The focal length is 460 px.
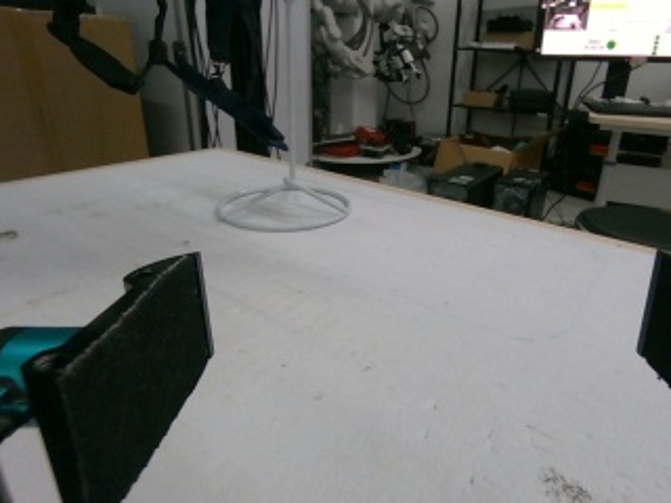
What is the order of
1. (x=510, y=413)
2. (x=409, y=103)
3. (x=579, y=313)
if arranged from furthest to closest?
(x=409, y=103) → (x=579, y=313) → (x=510, y=413)

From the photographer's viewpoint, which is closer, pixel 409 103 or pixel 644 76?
pixel 644 76

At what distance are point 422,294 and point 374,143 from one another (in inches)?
115.65

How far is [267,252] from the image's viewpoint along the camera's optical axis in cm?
38.1

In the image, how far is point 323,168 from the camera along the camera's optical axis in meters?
3.182

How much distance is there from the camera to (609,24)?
1.409 meters

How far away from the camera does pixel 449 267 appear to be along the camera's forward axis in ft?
1.159

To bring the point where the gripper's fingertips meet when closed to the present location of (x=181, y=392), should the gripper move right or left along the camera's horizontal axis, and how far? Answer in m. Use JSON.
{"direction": "left", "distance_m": 0.046}

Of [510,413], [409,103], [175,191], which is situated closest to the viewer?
[510,413]

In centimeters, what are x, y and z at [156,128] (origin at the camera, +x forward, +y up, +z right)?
(244.9, 63.8, -92.4)

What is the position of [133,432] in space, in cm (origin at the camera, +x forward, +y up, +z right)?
(6.9, -2.6, -2.9)

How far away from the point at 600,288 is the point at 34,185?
608mm

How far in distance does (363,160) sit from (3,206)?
2618mm

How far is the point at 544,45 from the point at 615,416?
1646mm

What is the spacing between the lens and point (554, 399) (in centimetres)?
21.7

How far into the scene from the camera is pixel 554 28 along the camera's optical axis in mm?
1485

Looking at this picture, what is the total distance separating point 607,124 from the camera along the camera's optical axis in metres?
1.229

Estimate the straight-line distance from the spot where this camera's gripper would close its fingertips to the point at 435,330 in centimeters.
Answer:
17.4

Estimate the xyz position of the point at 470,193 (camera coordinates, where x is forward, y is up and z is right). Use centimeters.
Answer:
(165.1, 21.4, 50.2)

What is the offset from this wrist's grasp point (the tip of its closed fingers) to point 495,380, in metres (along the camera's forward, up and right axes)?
(0.120, -0.061, 0.065)

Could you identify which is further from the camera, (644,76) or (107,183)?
(644,76)

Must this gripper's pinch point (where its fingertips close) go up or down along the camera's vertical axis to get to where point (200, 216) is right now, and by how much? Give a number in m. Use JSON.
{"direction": "up", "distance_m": 0.040}

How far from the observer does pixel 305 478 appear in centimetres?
18.2

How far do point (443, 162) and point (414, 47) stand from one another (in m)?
0.905

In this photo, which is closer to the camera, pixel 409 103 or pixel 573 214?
pixel 573 214

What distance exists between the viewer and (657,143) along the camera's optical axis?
2.102m

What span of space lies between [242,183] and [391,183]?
90.85 inches
